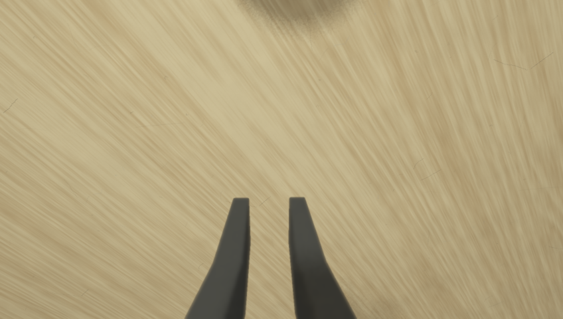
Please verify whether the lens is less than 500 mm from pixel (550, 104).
yes
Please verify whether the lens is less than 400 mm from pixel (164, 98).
yes
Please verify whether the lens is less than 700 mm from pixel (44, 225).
yes
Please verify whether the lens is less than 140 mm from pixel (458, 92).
no
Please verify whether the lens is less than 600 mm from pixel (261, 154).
yes
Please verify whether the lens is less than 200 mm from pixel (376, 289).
no
